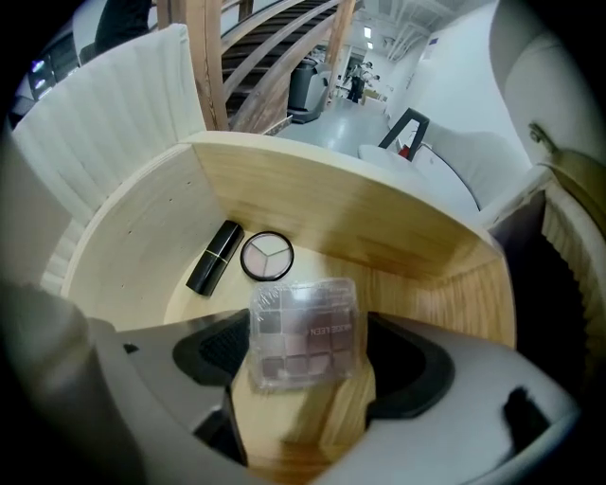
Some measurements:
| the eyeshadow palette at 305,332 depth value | 84 millimeters |
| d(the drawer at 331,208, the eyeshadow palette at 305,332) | 82 millimeters |
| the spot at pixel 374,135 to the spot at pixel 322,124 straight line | 808 millimeters |
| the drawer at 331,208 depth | 90 millimeters |
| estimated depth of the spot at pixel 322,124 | 1482 millimeters |
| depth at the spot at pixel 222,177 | 86 millimeters |
